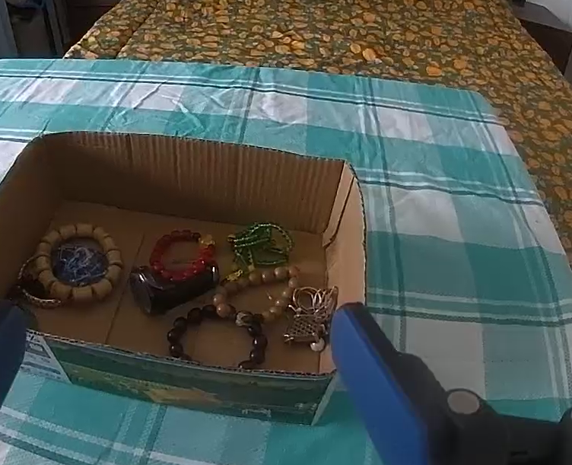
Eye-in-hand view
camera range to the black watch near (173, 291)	359 mm
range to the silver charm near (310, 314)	375 mm
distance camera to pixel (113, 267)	384 mm
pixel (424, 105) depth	659 mm
